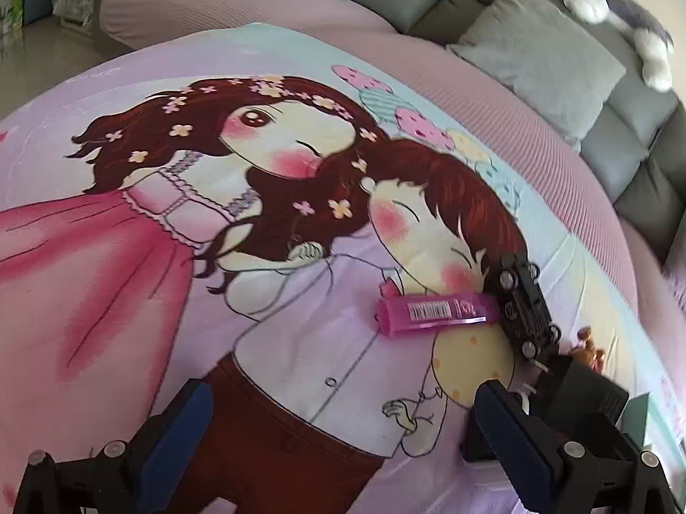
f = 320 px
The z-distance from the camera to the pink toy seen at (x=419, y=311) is 154 mm.
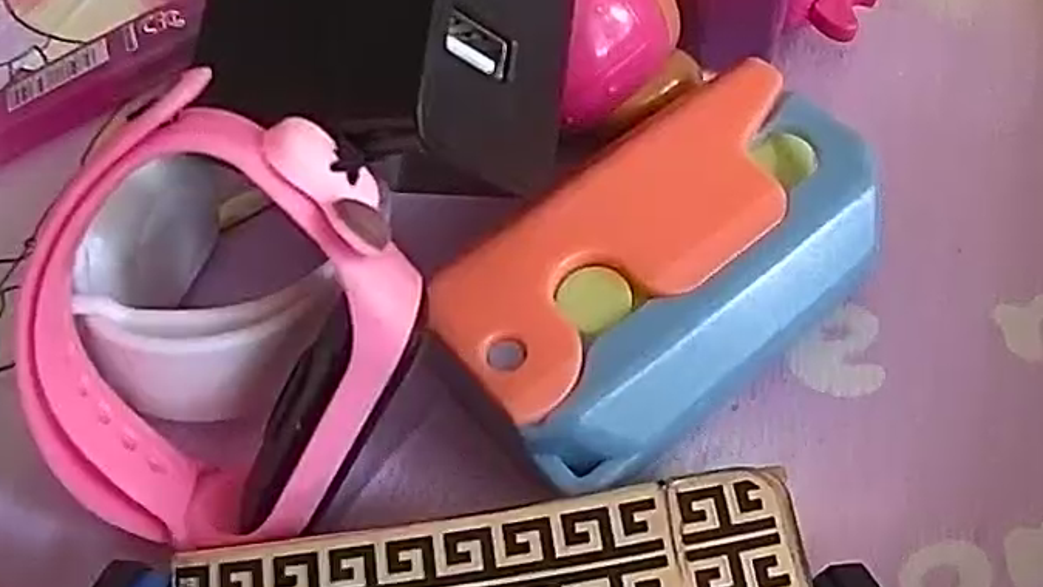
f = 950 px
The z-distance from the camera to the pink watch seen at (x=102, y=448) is 123 mm.
